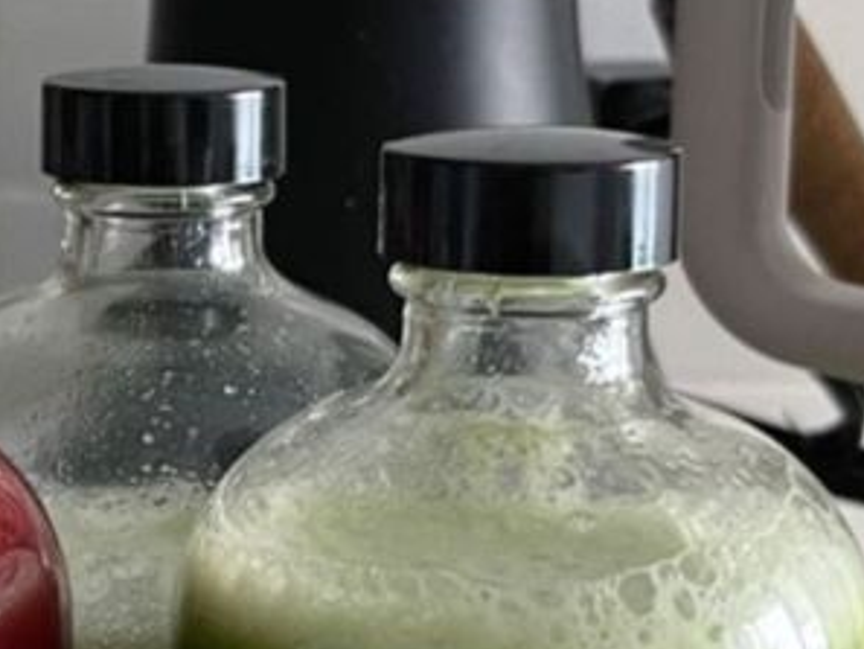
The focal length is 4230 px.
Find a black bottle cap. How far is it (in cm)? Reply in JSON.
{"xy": [530, 205], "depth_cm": 45.0}
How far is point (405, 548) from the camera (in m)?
0.46
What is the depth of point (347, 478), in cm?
46.9
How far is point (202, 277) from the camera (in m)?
0.53
